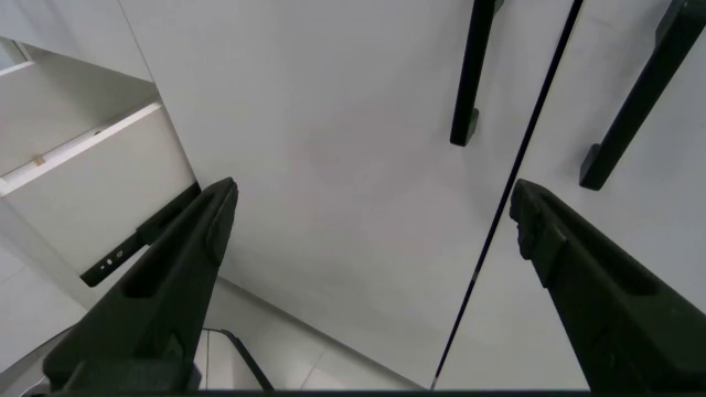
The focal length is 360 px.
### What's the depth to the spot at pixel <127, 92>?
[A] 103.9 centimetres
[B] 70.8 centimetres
B

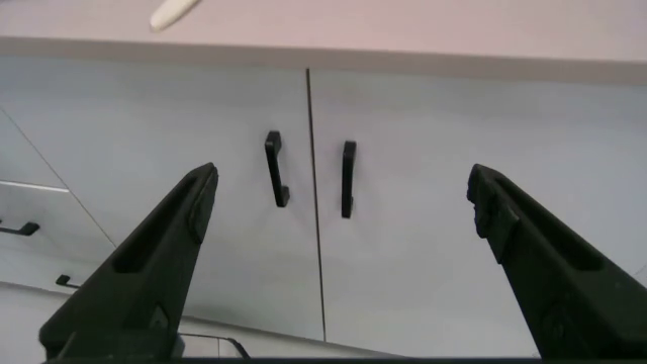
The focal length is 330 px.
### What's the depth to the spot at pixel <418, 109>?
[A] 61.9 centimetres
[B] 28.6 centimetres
B

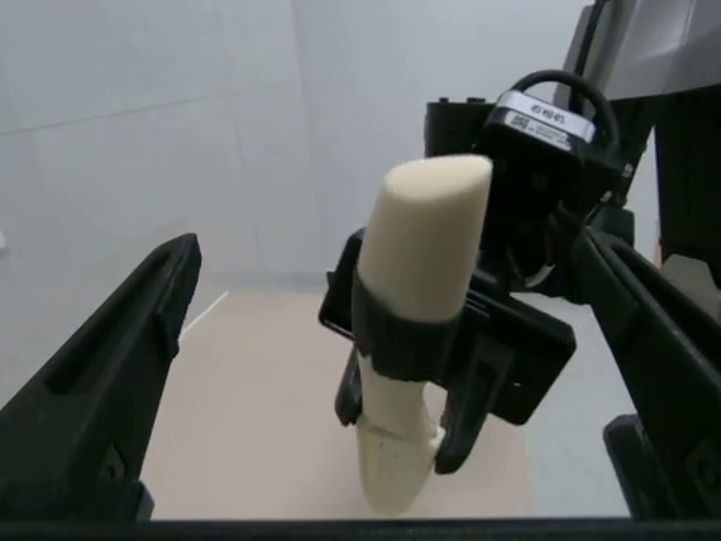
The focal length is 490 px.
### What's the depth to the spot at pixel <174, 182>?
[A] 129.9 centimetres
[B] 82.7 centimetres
B

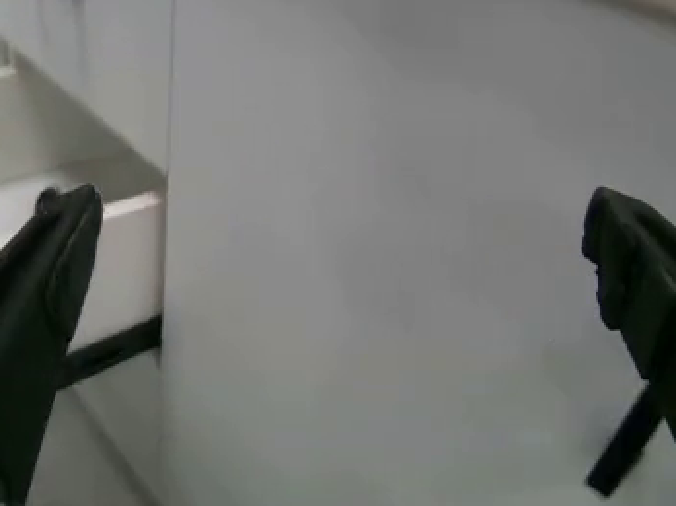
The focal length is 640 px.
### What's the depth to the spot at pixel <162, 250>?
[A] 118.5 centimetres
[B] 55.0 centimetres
B

